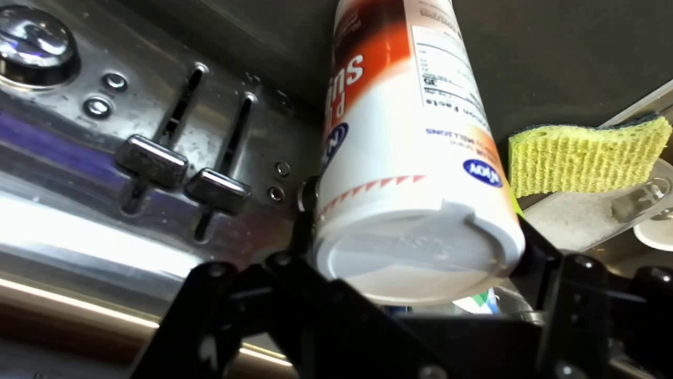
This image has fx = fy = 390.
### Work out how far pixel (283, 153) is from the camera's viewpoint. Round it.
24 centimetres from the camera.

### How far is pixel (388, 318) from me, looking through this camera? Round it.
Roughly 9 centimetres from the viewpoint.

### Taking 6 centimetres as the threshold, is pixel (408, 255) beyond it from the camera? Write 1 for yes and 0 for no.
1

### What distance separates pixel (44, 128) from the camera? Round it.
Looks like 17 centimetres.

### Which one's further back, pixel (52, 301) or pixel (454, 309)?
That would be pixel (454, 309).

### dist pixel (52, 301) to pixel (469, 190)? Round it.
The distance is about 17 centimetres.

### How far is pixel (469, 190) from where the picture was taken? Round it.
It's about 12 centimetres away.

